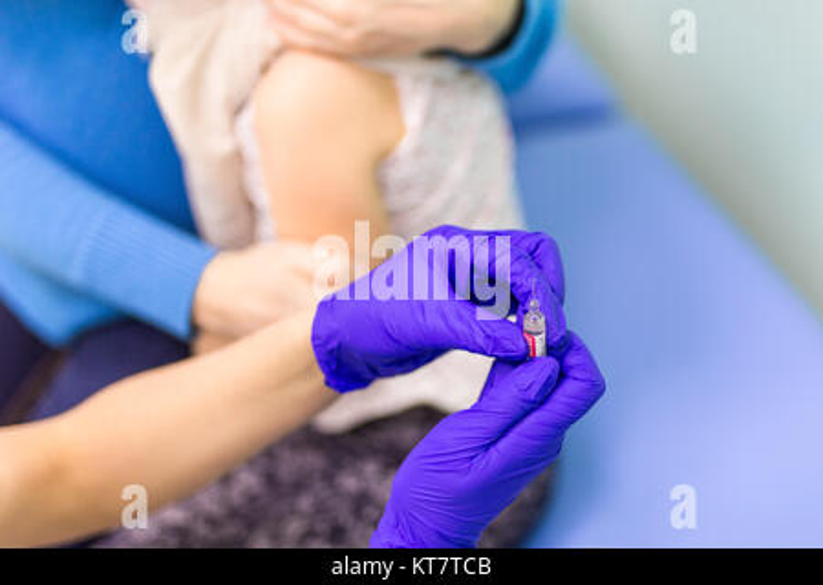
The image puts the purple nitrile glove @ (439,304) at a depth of 24.9 inches.
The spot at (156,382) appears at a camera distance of 29.5 inches.
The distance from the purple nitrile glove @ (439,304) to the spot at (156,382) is 8.4 inches.
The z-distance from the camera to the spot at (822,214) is 34.3 inches.
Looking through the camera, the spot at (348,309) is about 26.5 inches away.
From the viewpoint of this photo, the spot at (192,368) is 29.5 inches away.
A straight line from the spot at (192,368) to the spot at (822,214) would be 18.1 inches long.
